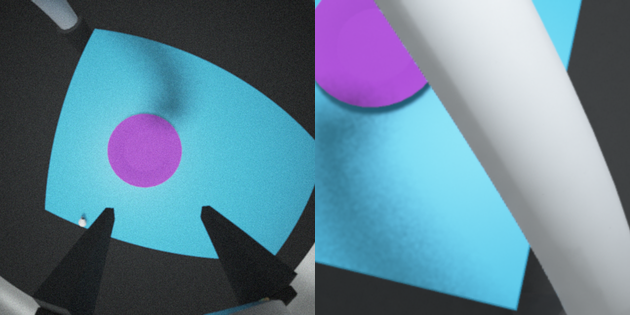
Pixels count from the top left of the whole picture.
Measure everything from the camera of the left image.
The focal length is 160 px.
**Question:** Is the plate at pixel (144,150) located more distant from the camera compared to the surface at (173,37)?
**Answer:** no

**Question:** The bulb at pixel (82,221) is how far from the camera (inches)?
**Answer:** 16.3

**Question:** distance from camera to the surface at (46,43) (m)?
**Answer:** 1.028

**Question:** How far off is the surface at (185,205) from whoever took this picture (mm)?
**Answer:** 446

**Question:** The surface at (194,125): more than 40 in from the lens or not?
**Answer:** no

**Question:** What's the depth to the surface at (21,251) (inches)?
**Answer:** 58.9

